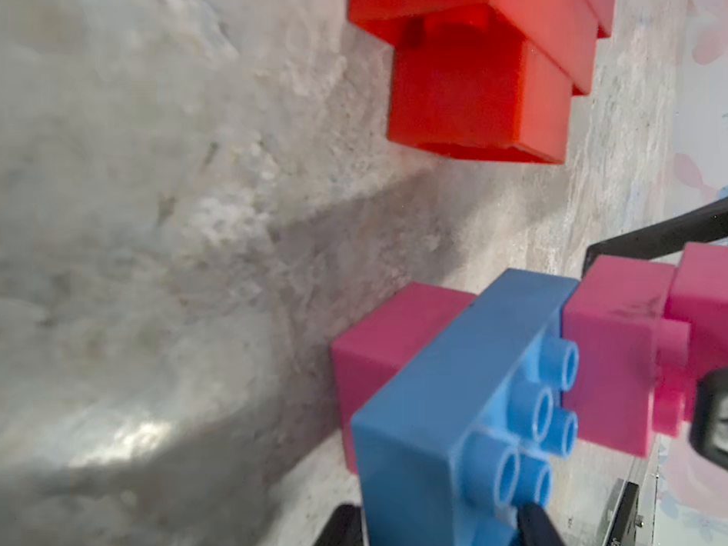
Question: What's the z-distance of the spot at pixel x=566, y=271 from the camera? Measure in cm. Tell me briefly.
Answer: Depth: 22.3 centimeters.

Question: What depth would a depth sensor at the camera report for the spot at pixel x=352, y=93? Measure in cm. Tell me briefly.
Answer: I'd estimate 9.8 centimeters.

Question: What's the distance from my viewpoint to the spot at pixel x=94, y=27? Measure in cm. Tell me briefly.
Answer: About 6.4 centimeters.

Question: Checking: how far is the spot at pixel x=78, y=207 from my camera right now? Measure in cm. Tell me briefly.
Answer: The camera is 6.7 centimeters from the spot at pixel x=78, y=207.

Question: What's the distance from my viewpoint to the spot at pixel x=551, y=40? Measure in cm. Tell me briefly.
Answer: It's about 9.8 centimeters away.

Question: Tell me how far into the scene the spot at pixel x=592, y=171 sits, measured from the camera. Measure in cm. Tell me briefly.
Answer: Roughly 24.5 centimeters from the viewpoint.

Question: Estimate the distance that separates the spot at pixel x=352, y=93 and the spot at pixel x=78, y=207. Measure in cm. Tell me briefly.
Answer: I'd say 5.0 centimeters.

